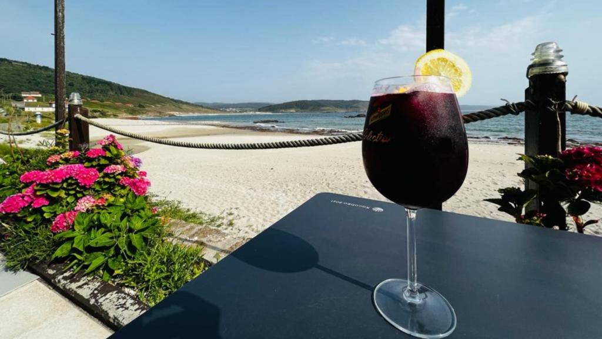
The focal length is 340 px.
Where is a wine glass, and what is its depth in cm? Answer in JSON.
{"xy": [414, 182], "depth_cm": 25.7}
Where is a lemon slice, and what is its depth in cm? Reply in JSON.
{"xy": [445, 69], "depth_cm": 34.2}
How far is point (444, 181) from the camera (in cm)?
26.0
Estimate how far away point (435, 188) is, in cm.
25.8
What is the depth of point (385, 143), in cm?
26.3
